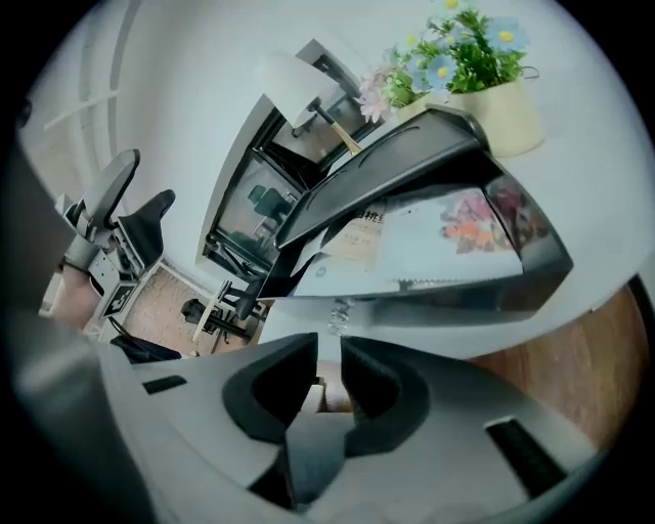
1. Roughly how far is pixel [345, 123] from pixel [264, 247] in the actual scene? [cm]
187.3 cm
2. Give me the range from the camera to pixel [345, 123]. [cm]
116.4 cm
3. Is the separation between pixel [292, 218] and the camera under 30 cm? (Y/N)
Y
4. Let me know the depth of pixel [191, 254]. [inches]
78.5 in
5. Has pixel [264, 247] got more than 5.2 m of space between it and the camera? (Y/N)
N
